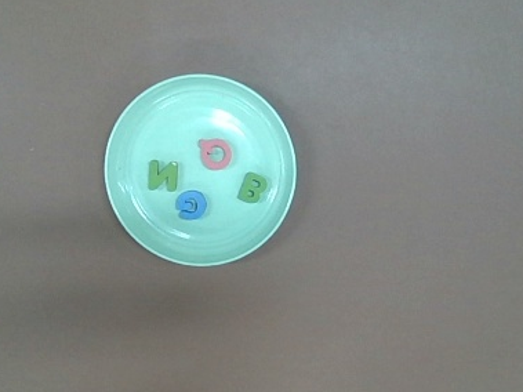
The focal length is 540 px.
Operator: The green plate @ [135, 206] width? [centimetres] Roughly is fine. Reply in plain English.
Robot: Side to side, the width of the green plate @ [135, 206] is about 20 centimetres.
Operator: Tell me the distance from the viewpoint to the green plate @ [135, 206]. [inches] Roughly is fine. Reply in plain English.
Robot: From where the picture was taken, the green plate @ [135, 206] is about 22 inches away.
